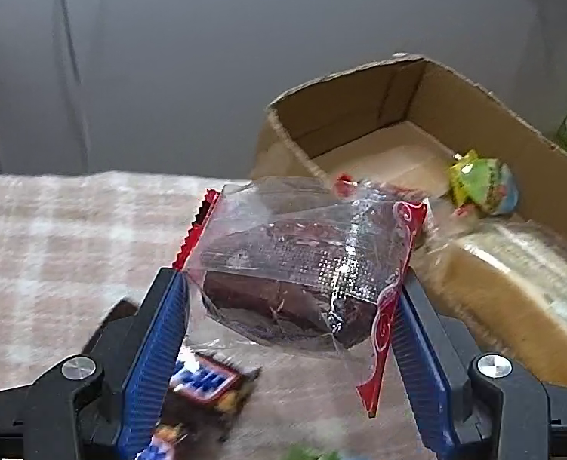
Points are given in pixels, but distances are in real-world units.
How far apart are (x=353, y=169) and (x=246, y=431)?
0.188 meters

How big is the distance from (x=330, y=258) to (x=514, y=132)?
258 mm

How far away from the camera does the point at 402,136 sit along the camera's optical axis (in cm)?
34.7

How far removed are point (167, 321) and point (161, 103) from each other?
629 mm

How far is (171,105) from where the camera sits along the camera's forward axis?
0.674 metres

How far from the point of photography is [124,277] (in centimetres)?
23.2

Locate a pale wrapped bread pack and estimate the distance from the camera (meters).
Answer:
(530, 299), 0.193 meters

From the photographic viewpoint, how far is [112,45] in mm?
581

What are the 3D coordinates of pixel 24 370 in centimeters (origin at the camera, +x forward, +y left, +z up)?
(18.8, 12.0, -7.1)

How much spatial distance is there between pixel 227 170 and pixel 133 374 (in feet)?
2.406

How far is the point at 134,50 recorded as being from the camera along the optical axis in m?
0.594

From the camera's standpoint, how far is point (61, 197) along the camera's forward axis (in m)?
0.251

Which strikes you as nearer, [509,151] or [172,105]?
[509,151]

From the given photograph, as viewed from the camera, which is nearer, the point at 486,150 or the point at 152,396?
the point at 152,396

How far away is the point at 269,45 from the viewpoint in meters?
0.622

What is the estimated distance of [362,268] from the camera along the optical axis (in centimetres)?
10.1

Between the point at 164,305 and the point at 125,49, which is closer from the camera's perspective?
the point at 164,305

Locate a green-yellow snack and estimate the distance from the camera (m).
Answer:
(481,182), 0.297 m

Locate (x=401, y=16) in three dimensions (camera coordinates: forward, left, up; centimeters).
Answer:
(61.4, -17.5, 30.8)
